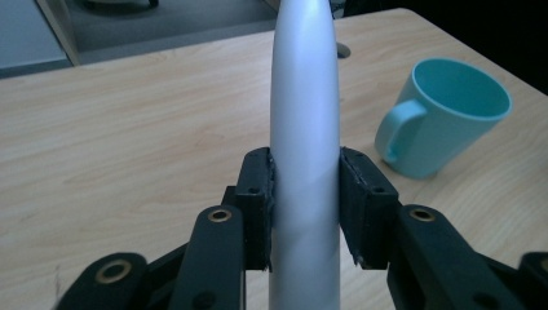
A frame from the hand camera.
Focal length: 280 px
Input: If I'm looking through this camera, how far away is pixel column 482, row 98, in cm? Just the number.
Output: 26.7
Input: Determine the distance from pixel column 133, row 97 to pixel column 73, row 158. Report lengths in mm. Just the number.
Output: 101
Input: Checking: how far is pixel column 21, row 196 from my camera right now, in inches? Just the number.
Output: 9.9
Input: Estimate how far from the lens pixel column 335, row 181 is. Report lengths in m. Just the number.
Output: 0.093
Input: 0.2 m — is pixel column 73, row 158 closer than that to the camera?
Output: No
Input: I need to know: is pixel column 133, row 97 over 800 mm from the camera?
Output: No
